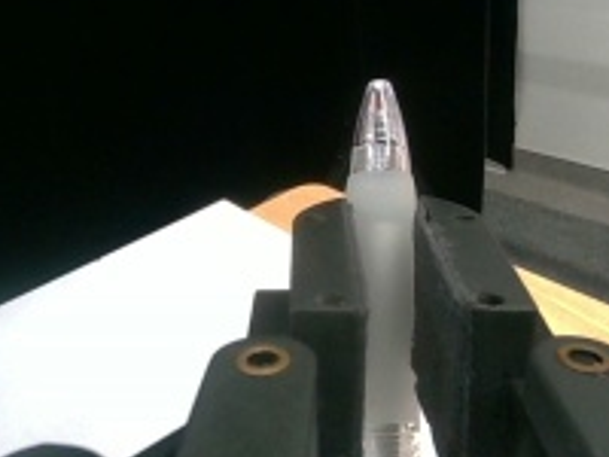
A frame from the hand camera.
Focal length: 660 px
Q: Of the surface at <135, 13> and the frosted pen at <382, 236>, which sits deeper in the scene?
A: the surface at <135, 13>
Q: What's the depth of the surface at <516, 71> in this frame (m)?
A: 1.815 meters
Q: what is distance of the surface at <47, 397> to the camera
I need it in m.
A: 0.405 meters
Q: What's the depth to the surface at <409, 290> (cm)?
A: 9.5 centimeters
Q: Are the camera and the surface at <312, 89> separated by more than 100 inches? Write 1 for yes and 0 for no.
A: 0
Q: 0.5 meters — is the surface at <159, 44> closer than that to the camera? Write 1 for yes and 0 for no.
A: 0
